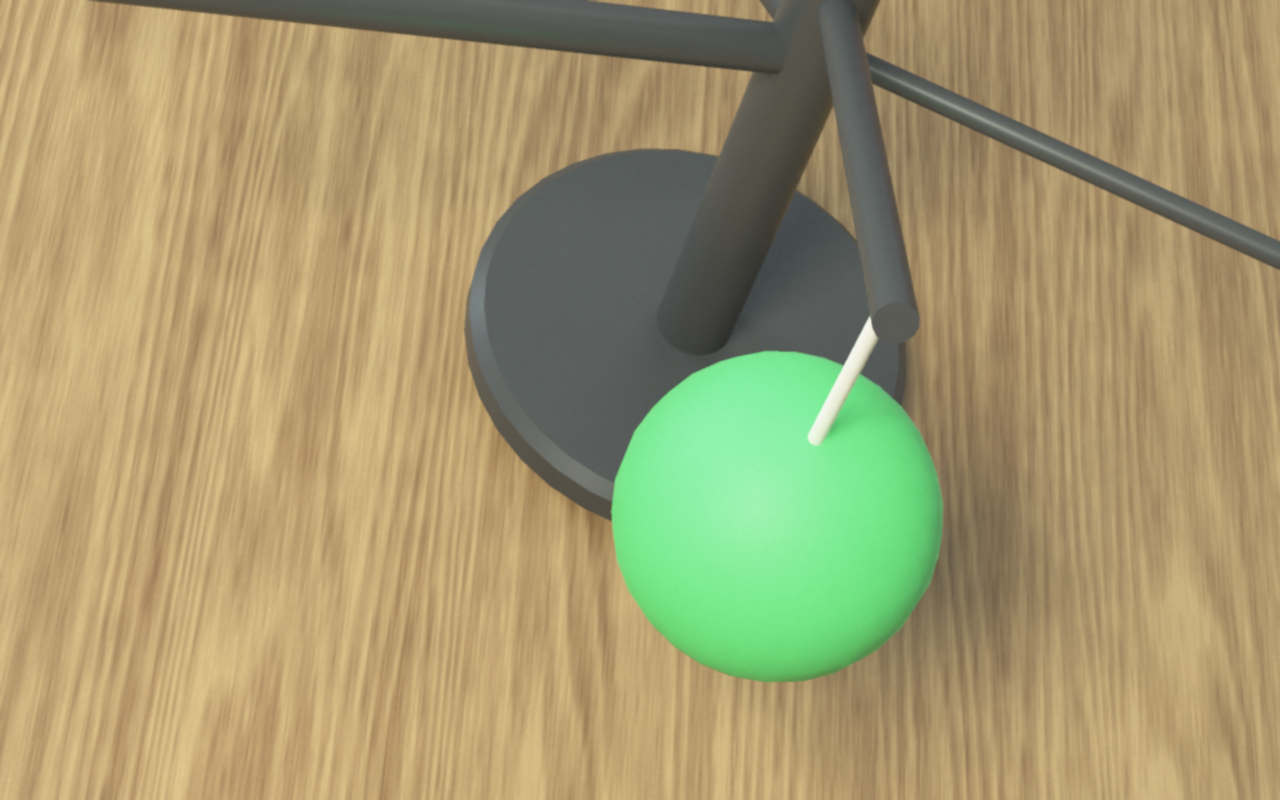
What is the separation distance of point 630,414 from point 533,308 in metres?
0.036

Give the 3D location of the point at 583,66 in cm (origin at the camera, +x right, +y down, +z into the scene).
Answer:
(-1.5, -8.7, 70.8)

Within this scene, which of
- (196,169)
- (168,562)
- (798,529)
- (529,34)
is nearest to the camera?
(798,529)

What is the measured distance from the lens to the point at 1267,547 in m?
0.674

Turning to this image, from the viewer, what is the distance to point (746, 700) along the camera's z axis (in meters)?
0.620

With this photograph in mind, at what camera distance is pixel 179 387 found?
2.070ft

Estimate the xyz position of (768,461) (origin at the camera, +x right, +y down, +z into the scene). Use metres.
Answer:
(0.023, 0.011, 0.484)

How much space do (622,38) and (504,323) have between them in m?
0.118

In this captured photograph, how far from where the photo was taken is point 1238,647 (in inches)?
25.85

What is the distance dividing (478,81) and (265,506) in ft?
0.458

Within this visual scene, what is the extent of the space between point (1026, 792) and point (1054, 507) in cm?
7.8

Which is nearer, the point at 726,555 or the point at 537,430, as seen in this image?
the point at 726,555

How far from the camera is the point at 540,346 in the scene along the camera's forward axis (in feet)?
2.106

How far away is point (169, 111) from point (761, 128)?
171 millimetres

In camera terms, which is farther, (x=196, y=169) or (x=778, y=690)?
(x=196, y=169)

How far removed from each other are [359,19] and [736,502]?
0.120 m

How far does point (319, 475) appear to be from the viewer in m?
0.627

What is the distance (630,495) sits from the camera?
50.0cm

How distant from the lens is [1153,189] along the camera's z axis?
22.03 inches

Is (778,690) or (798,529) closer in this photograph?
(798,529)

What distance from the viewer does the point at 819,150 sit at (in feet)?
2.331

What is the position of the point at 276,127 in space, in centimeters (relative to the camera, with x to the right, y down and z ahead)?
(-9.1, -6.8, 67.6)

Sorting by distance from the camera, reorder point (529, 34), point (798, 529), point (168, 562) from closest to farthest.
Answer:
1. point (798, 529)
2. point (529, 34)
3. point (168, 562)
